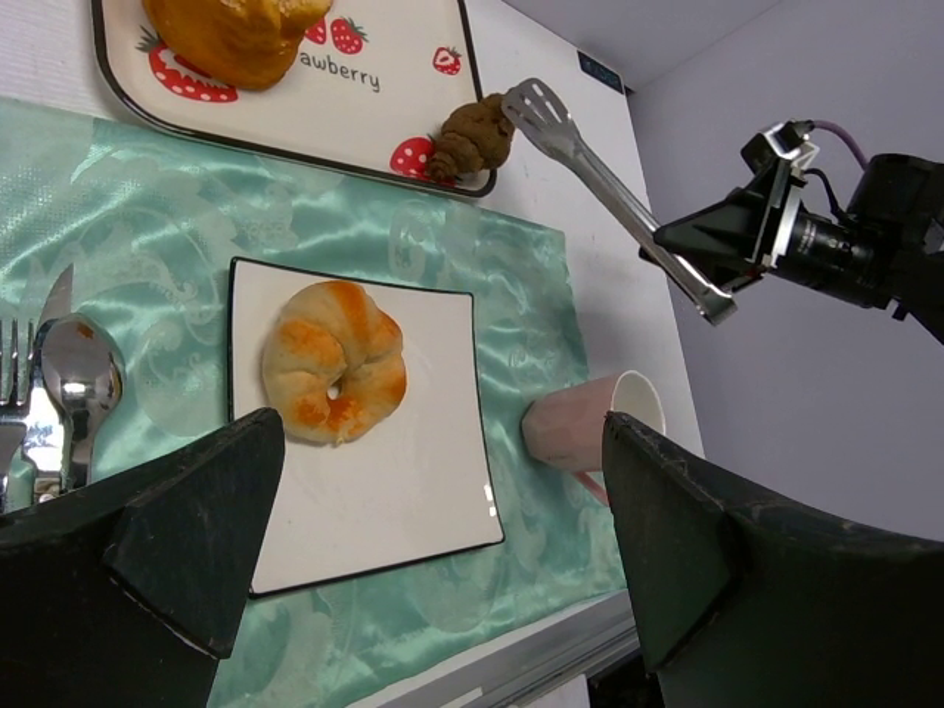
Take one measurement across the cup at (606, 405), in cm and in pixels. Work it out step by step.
Physical size: about 11.1 cm
Endpoints: (559, 469), (633, 371)
Size in the image = sqrt((633 - 559)^2 + (469 - 371)^2) = 123 px
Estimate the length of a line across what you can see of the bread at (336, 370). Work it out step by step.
Physical size: about 10.5 cm
Endpoints: (287, 304), (375, 422)
Size in the image = sqrt((375 - 287)^2 + (422 - 304)^2) = 147 px
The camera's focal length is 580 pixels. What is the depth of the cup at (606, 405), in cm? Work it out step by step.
Distance from the camera = focal length * physical size / size in the image = 580 * 11.1 / 123 = 52.3 cm
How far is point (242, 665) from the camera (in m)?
0.341
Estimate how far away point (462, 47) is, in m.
0.610
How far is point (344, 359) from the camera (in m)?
0.385
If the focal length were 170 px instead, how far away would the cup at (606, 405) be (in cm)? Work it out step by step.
Distance from the camera = focal length * physical size / size in the image = 170 * 11.1 / 123 = 15.3 cm
